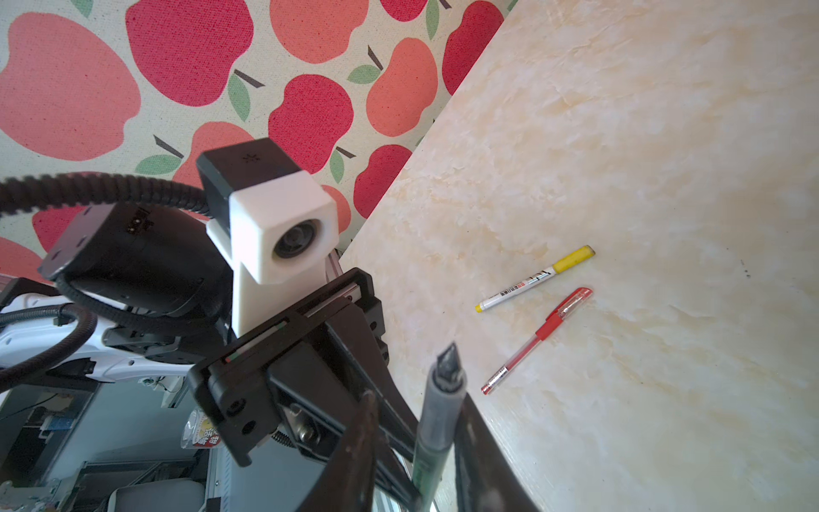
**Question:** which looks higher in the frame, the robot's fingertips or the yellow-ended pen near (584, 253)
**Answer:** the yellow-ended pen near (584, 253)

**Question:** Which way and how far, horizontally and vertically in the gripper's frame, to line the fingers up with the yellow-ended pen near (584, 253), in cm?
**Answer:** 18.0 centimeters right, 5.4 centimeters down

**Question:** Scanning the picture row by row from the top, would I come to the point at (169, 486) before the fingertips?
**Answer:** no

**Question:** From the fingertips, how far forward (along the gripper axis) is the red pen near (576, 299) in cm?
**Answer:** 17.1 centimeters

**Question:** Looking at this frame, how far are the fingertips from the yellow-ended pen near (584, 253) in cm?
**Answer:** 27.2 centimeters

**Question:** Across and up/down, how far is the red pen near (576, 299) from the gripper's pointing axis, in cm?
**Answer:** 16.7 centimeters right, 9.0 centimeters down

